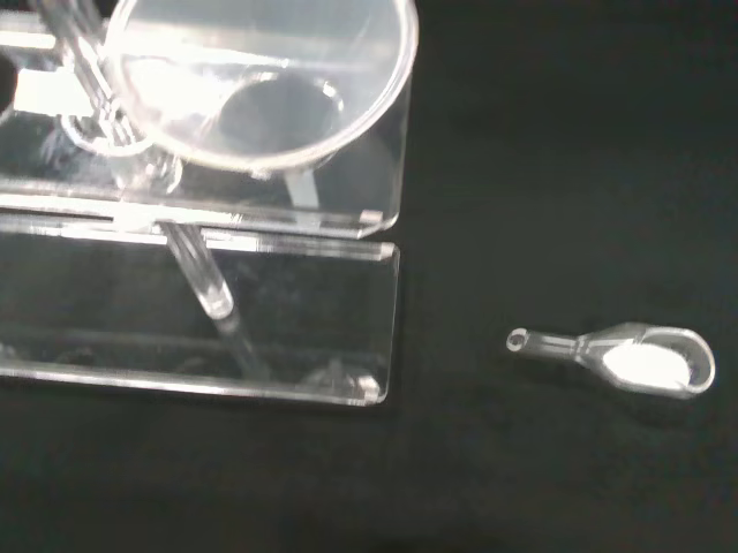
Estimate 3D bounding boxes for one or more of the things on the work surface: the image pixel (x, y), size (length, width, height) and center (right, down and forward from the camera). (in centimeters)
clear glass flask: [639, 357], [10.3, 3.1, 2.4], [12.8, 4.3, 37.3] cm

